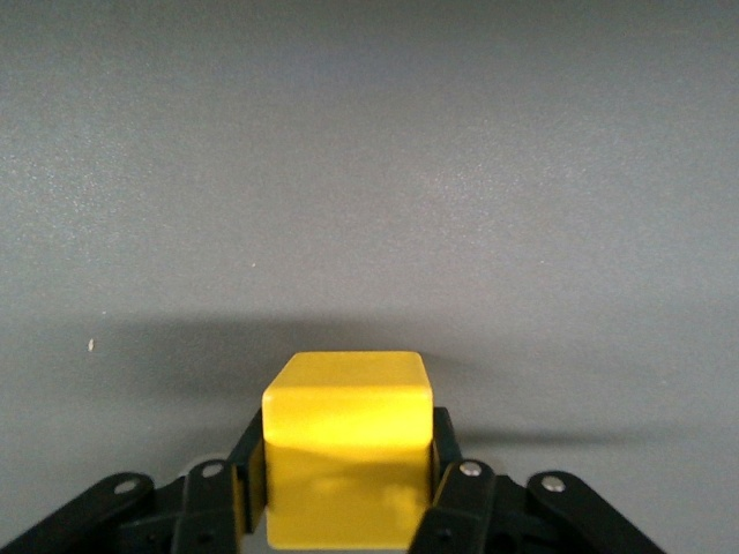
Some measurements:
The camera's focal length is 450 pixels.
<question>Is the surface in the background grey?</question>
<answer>Yes, the background surface is grey.</answer>
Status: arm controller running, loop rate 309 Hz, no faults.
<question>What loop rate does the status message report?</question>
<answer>The reported loop rate is 309 Hz.</answer>
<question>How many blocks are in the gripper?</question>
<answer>There is one block in the gripper.</answer>
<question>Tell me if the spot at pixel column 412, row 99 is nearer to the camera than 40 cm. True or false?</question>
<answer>True</answer>
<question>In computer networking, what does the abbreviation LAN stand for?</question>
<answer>Local area network</answer>
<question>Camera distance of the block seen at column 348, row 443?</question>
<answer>12.8 cm</answer>
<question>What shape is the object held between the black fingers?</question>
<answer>Roughly a cube</answer>
